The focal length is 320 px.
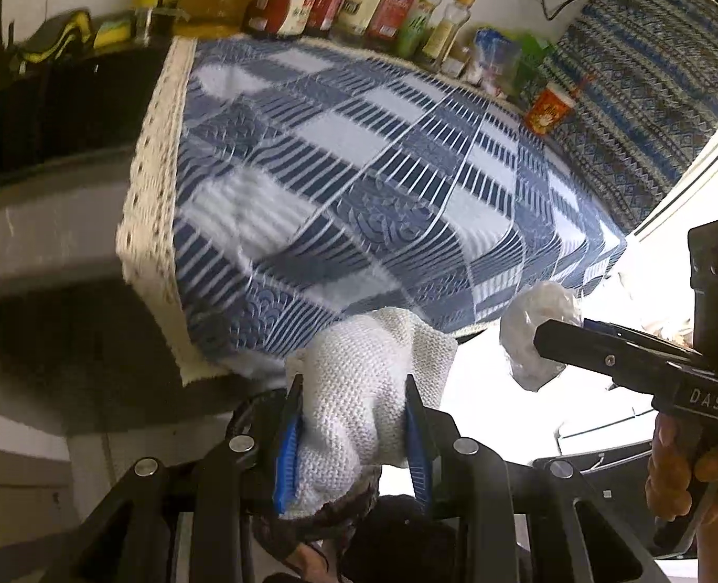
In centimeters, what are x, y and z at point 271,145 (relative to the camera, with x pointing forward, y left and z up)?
(24.0, 7.1, 12.0)

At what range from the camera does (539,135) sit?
628 millimetres

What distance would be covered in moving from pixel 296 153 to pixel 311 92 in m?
0.14

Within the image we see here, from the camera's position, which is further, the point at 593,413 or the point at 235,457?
the point at 593,413

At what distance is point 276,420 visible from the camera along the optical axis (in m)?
0.09

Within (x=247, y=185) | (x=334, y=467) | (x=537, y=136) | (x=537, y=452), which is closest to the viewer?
(x=334, y=467)

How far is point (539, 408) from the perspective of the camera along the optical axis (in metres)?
1.33

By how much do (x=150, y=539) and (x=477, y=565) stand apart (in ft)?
0.21

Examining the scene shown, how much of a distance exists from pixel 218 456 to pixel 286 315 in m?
0.22

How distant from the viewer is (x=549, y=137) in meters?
0.67

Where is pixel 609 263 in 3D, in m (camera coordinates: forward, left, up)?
(0.599, -0.595, 0.072)

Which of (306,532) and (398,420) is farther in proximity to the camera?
(306,532)

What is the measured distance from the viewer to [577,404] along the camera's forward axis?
1.44 m

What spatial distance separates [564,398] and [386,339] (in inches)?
70.55

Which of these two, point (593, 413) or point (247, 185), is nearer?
point (247, 185)

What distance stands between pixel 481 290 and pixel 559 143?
1.942 feet

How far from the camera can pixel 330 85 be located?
1.125ft

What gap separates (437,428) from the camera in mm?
86

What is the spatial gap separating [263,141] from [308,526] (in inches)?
19.78

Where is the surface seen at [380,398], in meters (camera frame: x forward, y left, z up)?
(0.095, -0.007, -0.033)

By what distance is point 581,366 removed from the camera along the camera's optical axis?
12.3cm

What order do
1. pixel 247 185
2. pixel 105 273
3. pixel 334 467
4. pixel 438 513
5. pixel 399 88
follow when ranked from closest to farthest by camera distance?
pixel 438 513
pixel 334 467
pixel 105 273
pixel 247 185
pixel 399 88

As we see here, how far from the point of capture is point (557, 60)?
0.60m
